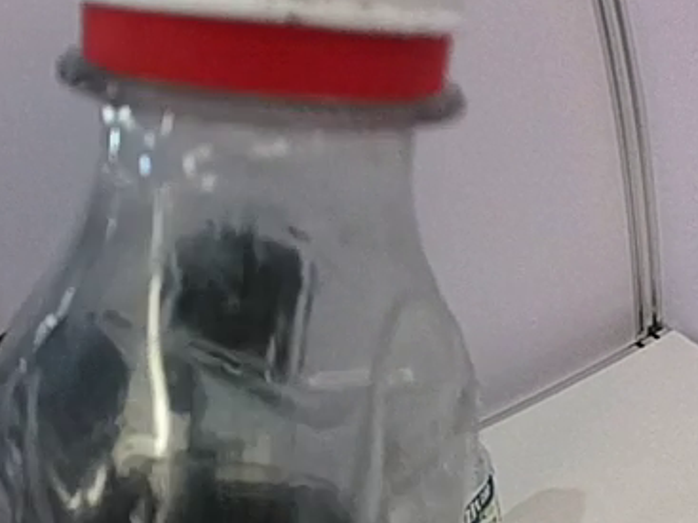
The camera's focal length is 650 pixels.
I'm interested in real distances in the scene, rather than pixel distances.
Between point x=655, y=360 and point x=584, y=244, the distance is 7.0 inches.
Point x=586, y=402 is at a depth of 29.7 inches.
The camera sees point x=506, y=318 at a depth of 32.0 inches.
